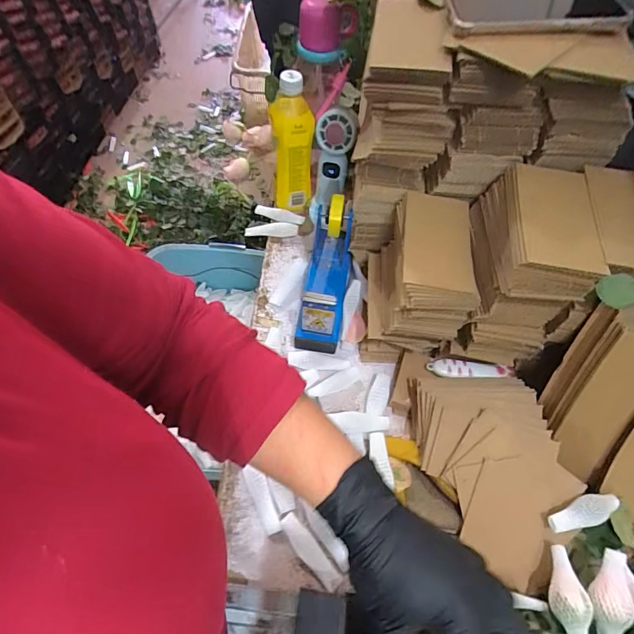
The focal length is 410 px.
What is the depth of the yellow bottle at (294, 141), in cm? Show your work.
Opposite edges: (288, 70), (298, 212)
Physical span across the line of sight ≈ 22.8 cm
Span in the image = √((298 − 288)² + (212 − 70)²) = 142 px
Distance from the camera = focal length × physical span / span in the image = 410 × 22.8 / 142 = 65.8 cm
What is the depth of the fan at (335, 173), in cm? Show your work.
Opposite edges: (333, 106), (325, 215)
Physical span across the line of sight ≈ 17.7 cm
Span in the image = √((333 − 325)² + (215 − 106)²) = 109 px
Distance from the camera = focal length × physical span / span in the image = 410 × 17.7 / 109 = 66.6 cm
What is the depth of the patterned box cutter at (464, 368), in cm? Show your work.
Opposite edges: (426, 366), (512, 373)
Physical span across the line of sight ≈ 11.5 cm
Span in the image = √((512 − 426)² + (373 − 366)²) = 86 px
Distance from the camera = focal length × physical span / span in the image = 410 × 11.5 / 86 = 54.8 cm
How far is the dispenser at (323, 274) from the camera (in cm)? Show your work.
Opposite edges: (342, 194), (314, 351)
Physical span across the line of sight ≈ 22.3 cm
Span in the image = √((342 − 314)² + (351 − 194)²) = 159 px
Distance from the camera = focal length × physical span / span in the image = 410 × 22.3 / 159 = 57.5 cm
